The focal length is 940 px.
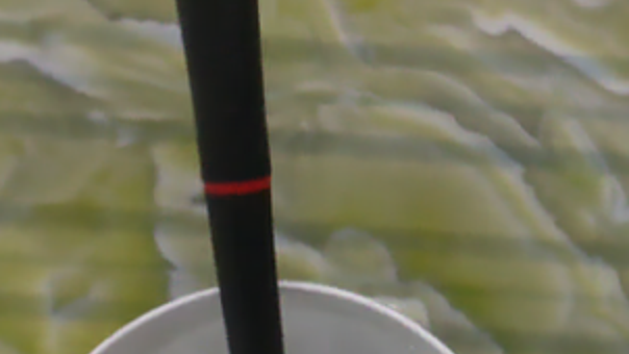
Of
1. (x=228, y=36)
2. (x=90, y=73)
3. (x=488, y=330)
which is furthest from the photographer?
(x=90, y=73)

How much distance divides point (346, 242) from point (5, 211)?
0.495 ft

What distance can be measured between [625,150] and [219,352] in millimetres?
191

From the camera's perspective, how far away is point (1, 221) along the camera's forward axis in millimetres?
421

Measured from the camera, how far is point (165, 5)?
0.423 metres

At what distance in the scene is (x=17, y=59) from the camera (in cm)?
42.7

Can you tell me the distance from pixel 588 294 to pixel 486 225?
0.052m

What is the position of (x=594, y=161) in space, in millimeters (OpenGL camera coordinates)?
(120, 7, -399)

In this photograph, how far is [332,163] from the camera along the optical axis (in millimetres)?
410

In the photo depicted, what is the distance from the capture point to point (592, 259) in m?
0.395

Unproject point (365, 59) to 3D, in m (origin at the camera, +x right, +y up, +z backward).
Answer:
(0.022, 0.051, -0.412)

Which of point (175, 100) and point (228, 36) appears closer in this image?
point (228, 36)

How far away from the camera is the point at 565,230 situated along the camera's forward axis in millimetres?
397

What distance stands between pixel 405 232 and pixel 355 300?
0.289 ft

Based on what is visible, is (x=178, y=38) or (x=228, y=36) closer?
(x=228, y=36)

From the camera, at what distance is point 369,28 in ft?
1.355

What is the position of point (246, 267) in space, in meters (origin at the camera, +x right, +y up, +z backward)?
(-0.022, -0.030, -0.308)

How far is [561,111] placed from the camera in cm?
40.2

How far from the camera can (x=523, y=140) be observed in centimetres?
40.2

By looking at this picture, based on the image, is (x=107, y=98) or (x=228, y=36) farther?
(x=107, y=98)

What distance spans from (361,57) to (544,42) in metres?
0.079

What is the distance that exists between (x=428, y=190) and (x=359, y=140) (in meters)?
0.037

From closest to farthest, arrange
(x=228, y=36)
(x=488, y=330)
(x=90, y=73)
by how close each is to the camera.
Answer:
1. (x=228, y=36)
2. (x=488, y=330)
3. (x=90, y=73)
